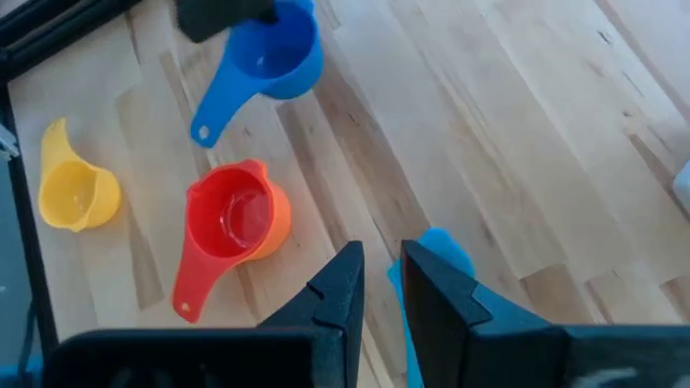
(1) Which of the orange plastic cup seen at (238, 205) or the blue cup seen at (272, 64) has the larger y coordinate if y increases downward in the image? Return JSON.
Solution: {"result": "the orange plastic cup"}
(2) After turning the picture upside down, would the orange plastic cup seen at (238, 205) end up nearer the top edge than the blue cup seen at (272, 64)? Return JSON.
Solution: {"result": "yes"}
